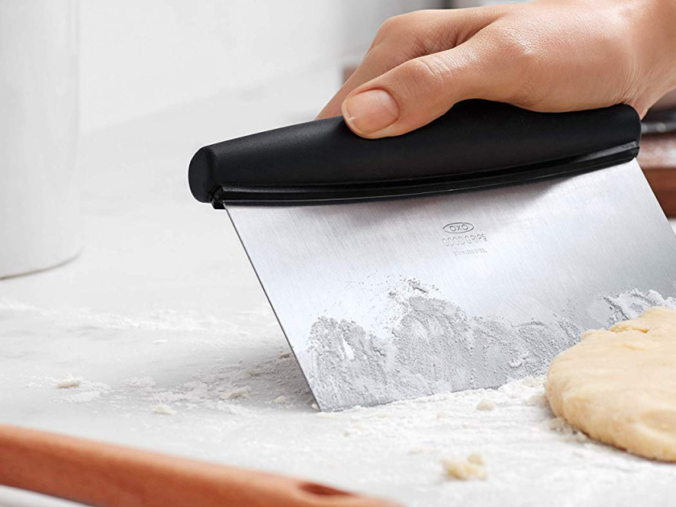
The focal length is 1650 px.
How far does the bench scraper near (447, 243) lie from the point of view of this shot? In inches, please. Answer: 21.5 in.
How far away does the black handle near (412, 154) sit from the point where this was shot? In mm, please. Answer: 548 mm.
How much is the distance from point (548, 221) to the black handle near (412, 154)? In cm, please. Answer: 5.5 cm.
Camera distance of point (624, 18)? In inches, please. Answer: 24.6 in.
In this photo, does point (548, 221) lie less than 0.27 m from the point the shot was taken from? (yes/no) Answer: No.
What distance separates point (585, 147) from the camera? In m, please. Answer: 0.584 m.
